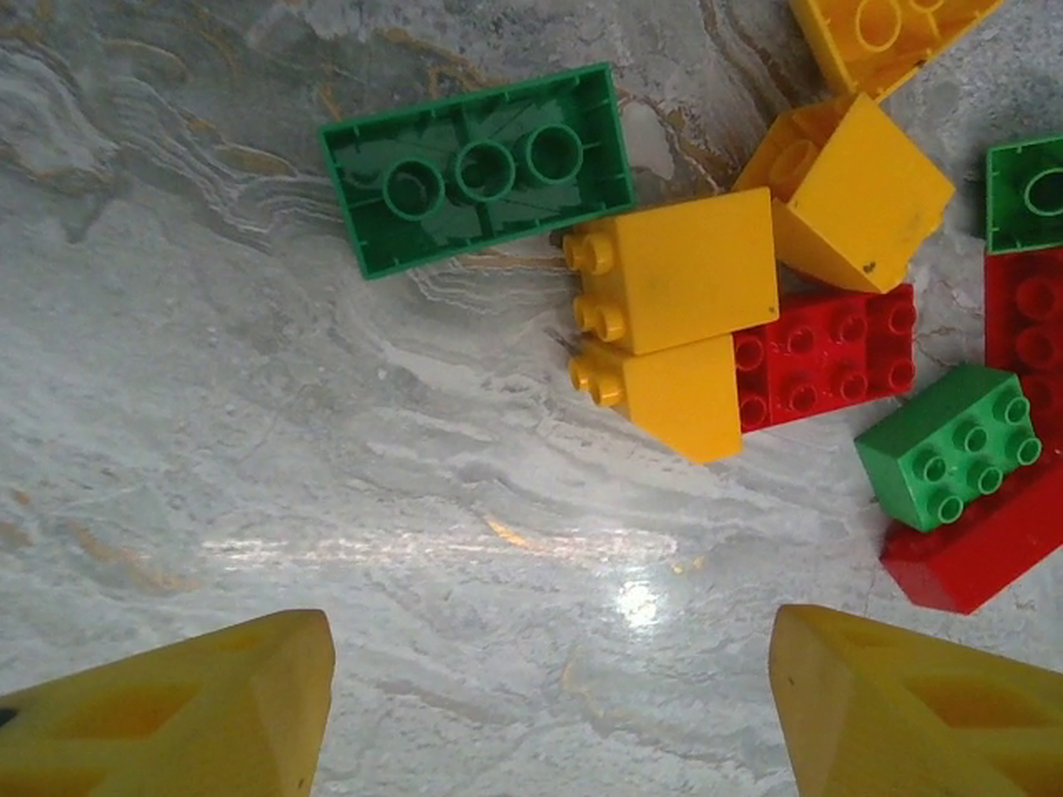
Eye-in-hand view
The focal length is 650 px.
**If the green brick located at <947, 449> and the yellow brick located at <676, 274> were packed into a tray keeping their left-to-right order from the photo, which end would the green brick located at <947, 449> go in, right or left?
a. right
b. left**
a

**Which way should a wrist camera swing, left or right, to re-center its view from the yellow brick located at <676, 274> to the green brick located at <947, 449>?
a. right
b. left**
a

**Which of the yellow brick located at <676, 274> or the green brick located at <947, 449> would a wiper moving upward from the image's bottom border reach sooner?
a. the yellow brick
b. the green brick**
b

